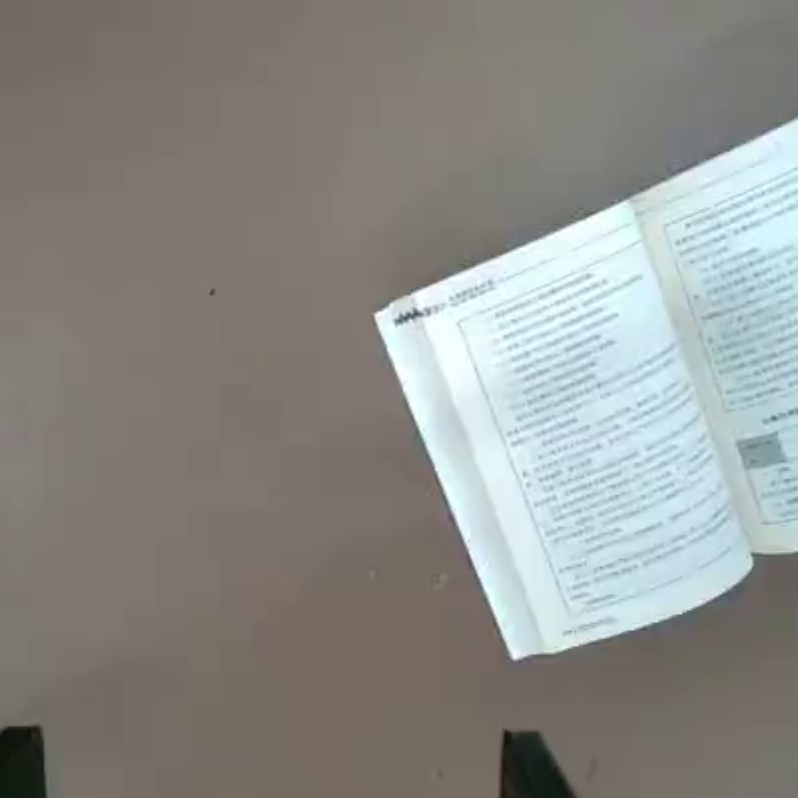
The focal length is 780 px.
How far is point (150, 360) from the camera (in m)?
0.45
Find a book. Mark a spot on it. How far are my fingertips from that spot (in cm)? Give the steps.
Where the fingertips would meet: pixel (278, 740), depth ≈ 15.6 cm
Book: pixel (695, 384), depth ≈ 46.5 cm
Forward = object depth - fingertip depth = 46.5 - 15.6 = 30.9 cm
Right of the fingertips ≈ 23.6 cm
Down from the fingertips ≈ -11.5 cm
Distance = sqrt(forward^2 + right^2 + down^2) = sqrt(30.9^2 + 23.6^2 + (-11.5)^2) = 40.5 cm
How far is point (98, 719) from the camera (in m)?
0.48
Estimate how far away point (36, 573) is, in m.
0.46
